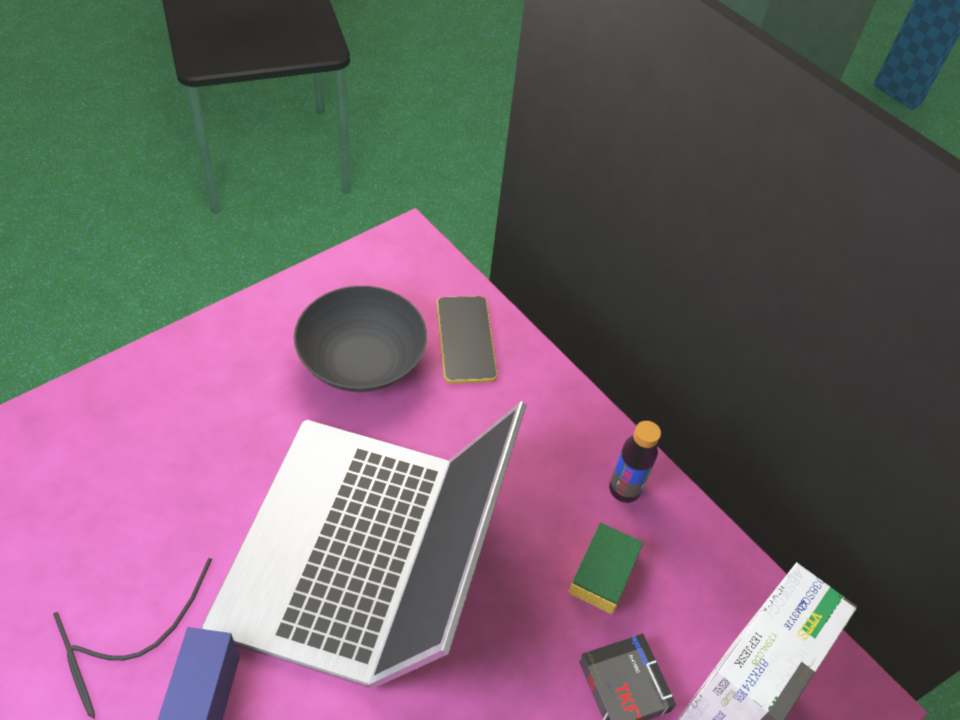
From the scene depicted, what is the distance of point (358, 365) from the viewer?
1.305m

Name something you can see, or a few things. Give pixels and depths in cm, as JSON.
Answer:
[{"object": "phone", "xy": [466, 340], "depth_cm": 134.2}]

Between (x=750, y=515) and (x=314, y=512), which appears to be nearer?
(x=314, y=512)

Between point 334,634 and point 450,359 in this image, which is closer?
point 334,634

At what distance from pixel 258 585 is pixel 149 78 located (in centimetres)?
239.7

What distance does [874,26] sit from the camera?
3.543 metres

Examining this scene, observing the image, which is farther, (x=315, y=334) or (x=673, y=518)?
(x=315, y=334)

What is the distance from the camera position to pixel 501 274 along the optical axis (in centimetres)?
179.3

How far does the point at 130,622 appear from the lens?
106.3 cm

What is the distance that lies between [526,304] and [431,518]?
0.709 meters

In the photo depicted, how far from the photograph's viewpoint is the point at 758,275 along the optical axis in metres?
1.243

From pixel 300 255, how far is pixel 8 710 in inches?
68.18

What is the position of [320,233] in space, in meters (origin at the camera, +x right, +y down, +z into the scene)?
(-0.454, -0.360, 2.652)

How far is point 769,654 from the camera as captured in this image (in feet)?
2.865

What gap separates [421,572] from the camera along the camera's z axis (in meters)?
1.067

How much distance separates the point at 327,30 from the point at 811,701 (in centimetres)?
204.4

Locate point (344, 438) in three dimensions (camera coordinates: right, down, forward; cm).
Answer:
(-17.8, 10.3, 122.1)

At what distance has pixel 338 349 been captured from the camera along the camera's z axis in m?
1.320
